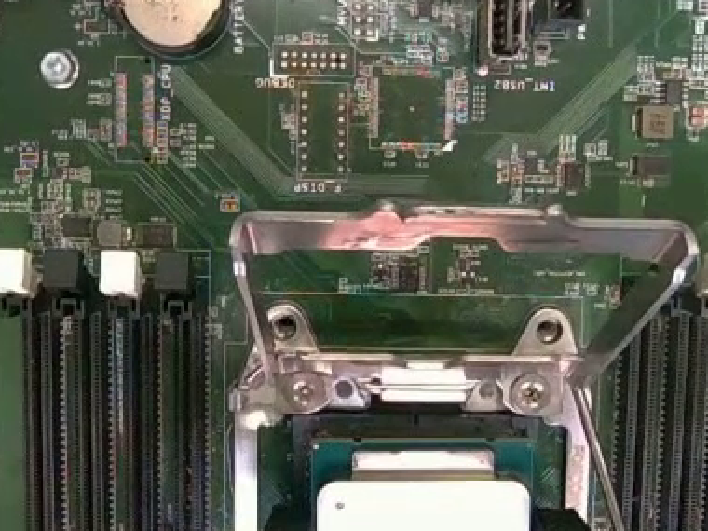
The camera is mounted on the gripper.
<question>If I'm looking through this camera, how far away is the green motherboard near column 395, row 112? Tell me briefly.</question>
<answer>Roughly 15.4 cm.</answer>
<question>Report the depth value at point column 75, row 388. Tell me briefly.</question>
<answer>Estimated at 15.6 cm.</answer>
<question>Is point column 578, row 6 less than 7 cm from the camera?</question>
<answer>no</answer>
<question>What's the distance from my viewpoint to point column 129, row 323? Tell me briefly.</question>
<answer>Around 15.4 cm.</answer>
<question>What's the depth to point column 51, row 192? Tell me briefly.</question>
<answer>About 15.5 cm.</answer>
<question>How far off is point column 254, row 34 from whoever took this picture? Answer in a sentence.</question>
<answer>That's 15.2 cm.</answer>
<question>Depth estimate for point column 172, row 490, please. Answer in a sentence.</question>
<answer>Its depth is about 15.9 cm.</answer>
